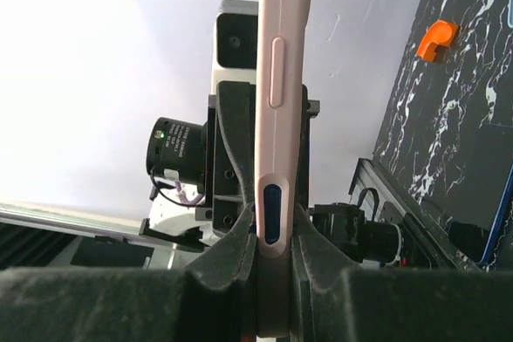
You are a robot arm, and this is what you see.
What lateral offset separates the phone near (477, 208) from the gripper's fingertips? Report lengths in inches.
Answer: Right: 8.7 inches.
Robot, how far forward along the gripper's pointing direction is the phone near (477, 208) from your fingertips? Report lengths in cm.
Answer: Approximately 12.7 centimetres.
